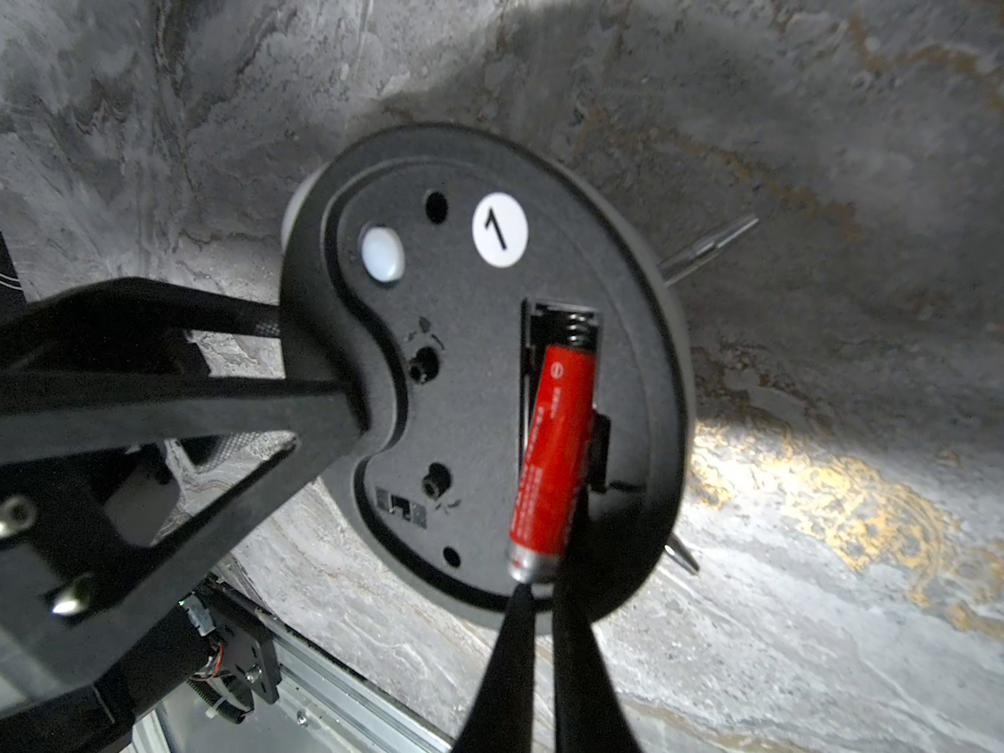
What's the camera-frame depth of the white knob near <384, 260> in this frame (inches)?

Approx. 4.1 in.

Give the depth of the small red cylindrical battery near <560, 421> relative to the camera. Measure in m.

Approx. 0.089 m.

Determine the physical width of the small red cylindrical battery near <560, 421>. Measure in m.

Approx. 0.013 m.

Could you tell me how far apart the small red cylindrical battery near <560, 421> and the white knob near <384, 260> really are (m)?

Approx. 0.058 m.

